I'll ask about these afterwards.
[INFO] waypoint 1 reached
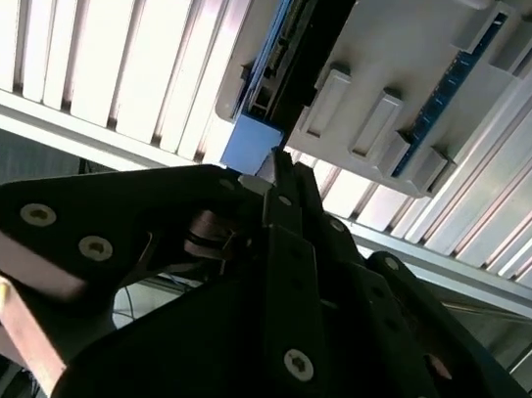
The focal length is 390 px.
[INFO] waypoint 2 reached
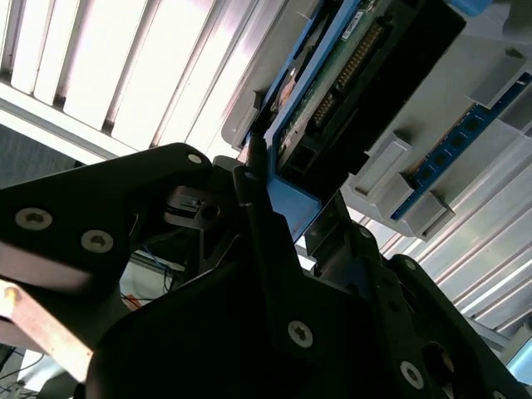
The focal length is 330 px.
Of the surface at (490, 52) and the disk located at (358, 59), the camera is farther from the surface at (490, 52).
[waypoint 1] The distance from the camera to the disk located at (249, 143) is 17.4 cm.
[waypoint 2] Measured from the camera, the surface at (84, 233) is 6.7 cm away.
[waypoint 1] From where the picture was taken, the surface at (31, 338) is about 6.7 cm away.
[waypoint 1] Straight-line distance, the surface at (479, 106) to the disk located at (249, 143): 23.7 cm.
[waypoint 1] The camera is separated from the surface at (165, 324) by 6.8 cm.
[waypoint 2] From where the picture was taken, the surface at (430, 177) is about 25.4 cm away.
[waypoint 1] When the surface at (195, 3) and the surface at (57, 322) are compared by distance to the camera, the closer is the surface at (57, 322).
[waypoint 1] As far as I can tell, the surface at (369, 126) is 31.9 cm from the camera.
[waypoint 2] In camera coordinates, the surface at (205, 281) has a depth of 7.4 cm.
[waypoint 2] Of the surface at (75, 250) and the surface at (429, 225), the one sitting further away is the surface at (429, 225).
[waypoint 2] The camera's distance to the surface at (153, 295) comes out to 137.0 cm.
